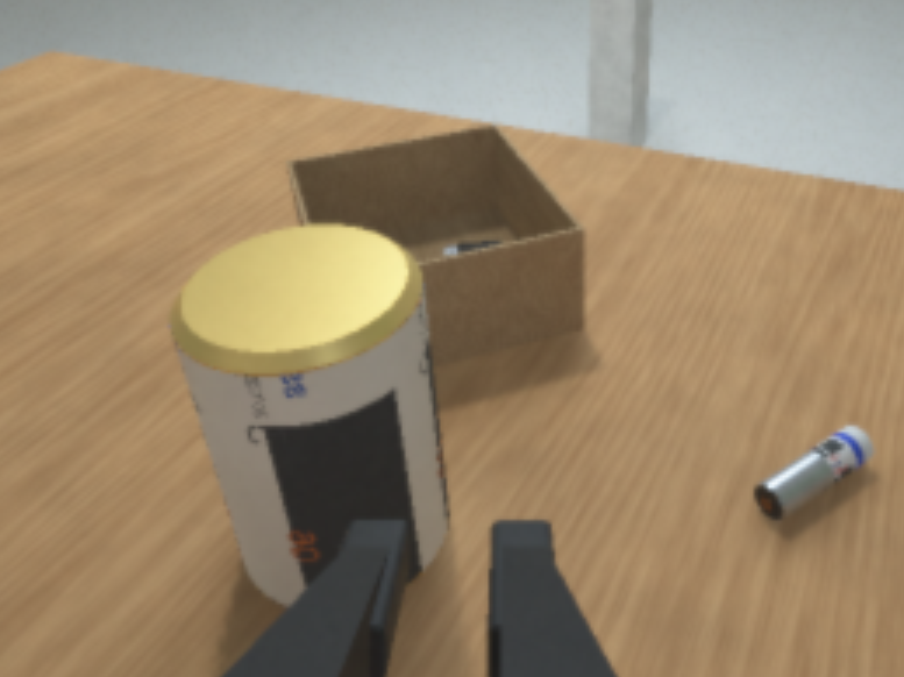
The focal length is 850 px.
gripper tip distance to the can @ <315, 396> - 8.8 cm
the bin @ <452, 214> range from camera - 49.5 cm
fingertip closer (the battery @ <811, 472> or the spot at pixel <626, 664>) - the spot at pixel <626, 664>
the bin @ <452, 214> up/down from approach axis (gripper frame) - 1.5 cm up
